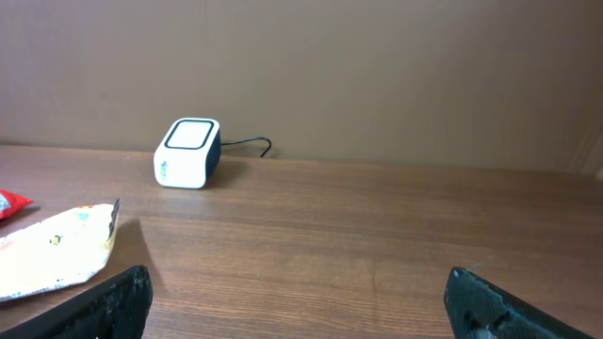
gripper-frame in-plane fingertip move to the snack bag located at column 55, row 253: Left by 250 mm and down by 137 mm
